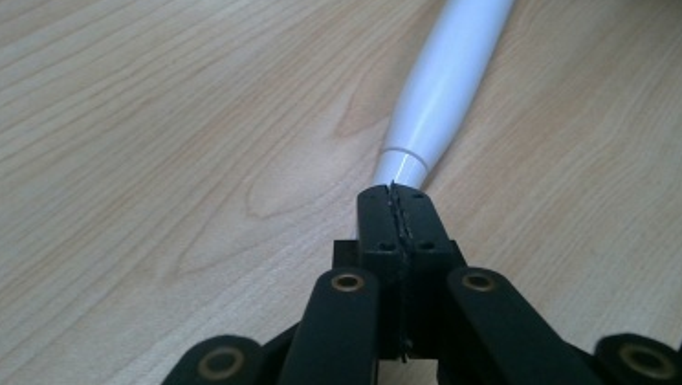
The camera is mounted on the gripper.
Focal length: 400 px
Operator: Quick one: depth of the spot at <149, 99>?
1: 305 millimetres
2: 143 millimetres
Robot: 2
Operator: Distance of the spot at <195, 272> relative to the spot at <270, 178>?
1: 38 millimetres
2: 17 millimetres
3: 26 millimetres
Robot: 1
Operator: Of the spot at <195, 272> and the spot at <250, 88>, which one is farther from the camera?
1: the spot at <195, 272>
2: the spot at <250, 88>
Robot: 2
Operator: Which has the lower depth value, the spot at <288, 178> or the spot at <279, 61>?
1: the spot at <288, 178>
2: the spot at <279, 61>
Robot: 1
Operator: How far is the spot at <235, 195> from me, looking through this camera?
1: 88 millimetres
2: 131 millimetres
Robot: 2
